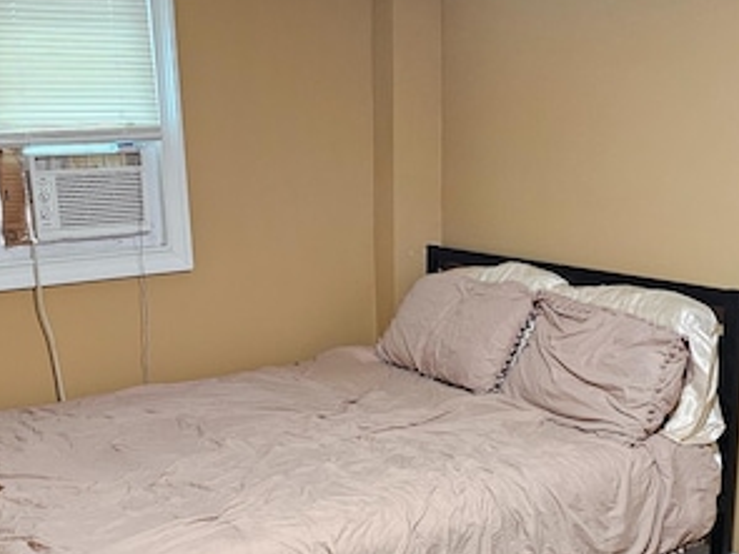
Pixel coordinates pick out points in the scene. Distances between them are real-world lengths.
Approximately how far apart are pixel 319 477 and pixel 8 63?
6.08 ft

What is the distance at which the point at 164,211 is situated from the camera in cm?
395

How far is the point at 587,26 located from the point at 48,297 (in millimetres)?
2099

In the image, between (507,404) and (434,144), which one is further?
(434,144)

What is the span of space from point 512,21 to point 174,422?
1.93m

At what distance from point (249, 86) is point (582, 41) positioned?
124 centimetres

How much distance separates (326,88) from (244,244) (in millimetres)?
708

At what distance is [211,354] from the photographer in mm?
4127

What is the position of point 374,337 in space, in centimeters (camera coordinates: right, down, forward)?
(2, 27, 456)

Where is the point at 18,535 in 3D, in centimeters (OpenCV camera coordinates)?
(-85, 63, 247)

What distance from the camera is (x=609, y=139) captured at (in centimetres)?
368

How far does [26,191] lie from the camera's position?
3690 millimetres

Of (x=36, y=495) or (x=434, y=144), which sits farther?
(x=434, y=144)

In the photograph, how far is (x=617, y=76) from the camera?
363 centimetres

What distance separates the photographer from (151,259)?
12.9ft

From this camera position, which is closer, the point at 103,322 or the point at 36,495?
the point at 36,495

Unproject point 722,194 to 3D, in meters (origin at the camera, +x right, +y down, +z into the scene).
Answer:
(1.08, -0.25, 3.32)

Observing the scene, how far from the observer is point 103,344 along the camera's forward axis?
3873mm

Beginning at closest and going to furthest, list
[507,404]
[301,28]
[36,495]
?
1. [36,495]
2. [507,404]
3. [301,28]

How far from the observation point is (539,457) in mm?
2950

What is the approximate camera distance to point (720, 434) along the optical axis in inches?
128

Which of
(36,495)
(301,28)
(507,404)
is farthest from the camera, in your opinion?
(301,28)

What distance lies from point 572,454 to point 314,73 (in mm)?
1989
